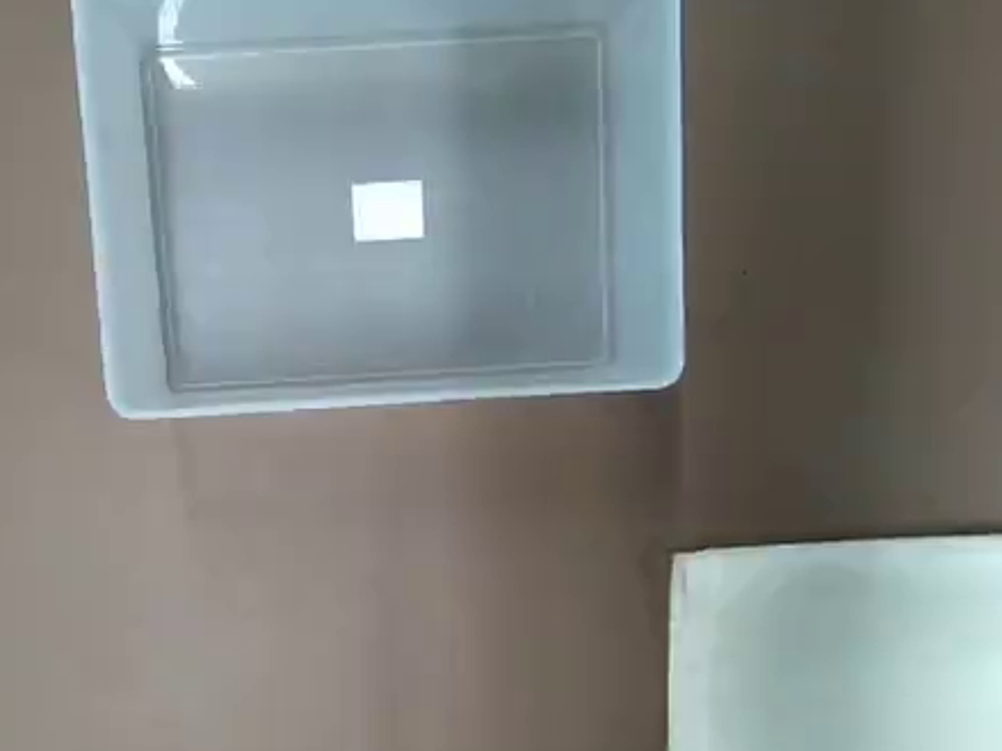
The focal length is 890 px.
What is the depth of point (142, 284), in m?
0.555
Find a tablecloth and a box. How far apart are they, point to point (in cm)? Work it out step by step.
Tablecloth: pixel (882, 699), depth ≈ 61.1 cm
Box: pixel (384, 183), depth ≈ 57.8 cm
Difference in the image plane ≈ 48.9 cm
Depth difference = 61.1 - 57.8 = 3.3 cm
Total distance = sqrt(difference in the image plane^2 + depth difference^2) = sqrt(48.9^2 + 3.3^2) = 49.0 cm
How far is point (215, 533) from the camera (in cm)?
60.6
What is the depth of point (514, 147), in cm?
57.5
